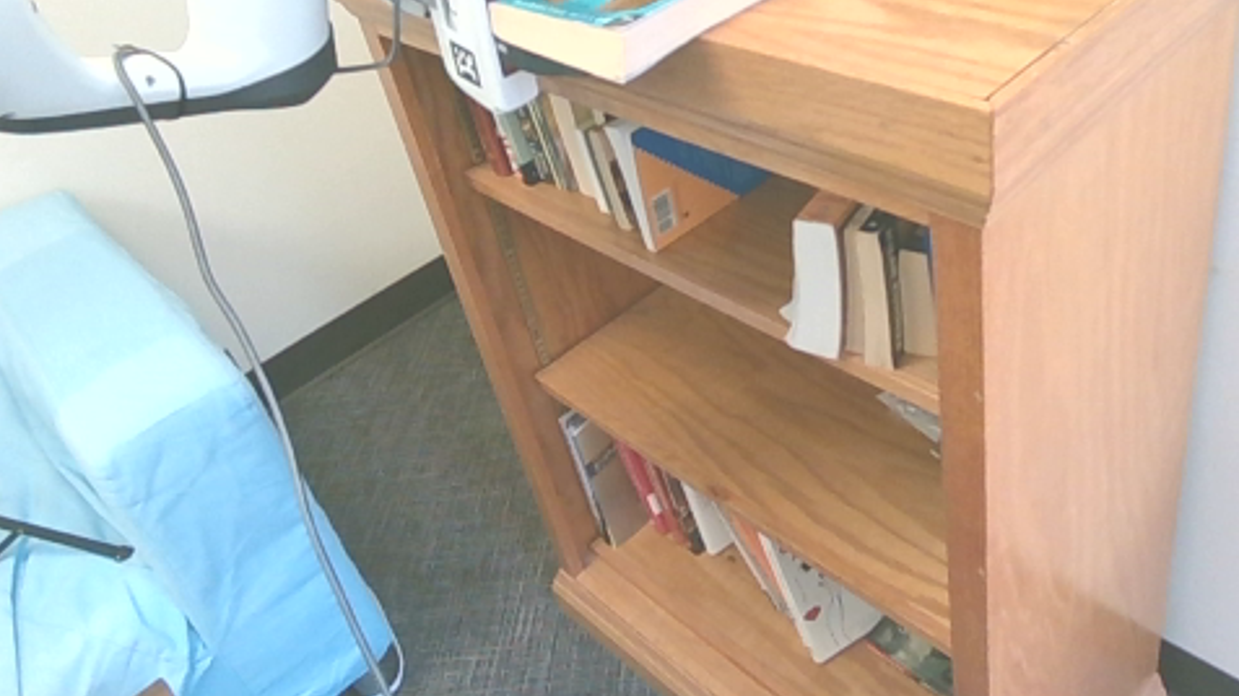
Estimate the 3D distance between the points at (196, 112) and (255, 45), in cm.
6.3
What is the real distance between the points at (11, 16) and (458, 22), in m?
0.26
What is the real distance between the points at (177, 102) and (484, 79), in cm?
20.3
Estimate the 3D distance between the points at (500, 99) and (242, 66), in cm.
18.1
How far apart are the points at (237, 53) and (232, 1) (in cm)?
3.7
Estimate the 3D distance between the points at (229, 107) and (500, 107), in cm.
18.9
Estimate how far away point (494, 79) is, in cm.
73.2
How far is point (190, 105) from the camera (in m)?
0.70
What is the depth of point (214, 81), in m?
0.71
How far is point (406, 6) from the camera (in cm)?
73.8
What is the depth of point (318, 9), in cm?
74.8
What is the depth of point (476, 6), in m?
0.69
